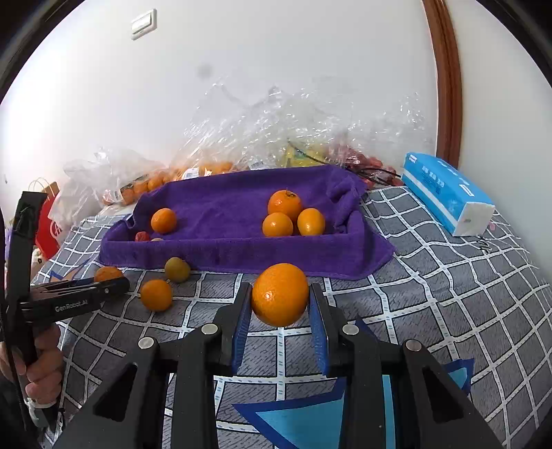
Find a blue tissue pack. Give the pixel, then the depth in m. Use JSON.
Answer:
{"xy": [445, 193], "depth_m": 0.213}

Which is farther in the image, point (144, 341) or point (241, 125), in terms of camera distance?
point (241, 125)

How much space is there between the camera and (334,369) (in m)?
0.064

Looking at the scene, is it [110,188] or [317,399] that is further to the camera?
[110,188]

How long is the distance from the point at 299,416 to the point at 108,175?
0.501 metres

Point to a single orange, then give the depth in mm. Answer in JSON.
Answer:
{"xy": [163, 220], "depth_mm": 274}

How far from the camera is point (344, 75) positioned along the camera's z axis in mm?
375

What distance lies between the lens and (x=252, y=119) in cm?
40.7

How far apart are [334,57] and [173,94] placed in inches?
15.94

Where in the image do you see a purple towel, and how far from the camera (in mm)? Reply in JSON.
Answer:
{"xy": [242, 252], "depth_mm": 202}

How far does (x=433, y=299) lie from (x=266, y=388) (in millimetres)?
147

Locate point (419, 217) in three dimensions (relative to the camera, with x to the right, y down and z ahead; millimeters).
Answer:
(186, -23, 238)

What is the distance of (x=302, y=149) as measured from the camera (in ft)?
1.246

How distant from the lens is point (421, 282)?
0.156 meters

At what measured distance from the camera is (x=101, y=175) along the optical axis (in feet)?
1.047

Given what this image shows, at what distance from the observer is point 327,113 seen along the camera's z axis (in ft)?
0.996

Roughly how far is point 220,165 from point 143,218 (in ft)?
0.667

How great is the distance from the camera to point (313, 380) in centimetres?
11.7

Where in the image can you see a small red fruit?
(142, 237)

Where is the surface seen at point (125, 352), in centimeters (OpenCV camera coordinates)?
(-14.0, 10.6, 13.2)

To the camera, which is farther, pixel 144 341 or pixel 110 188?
pixel 110 188
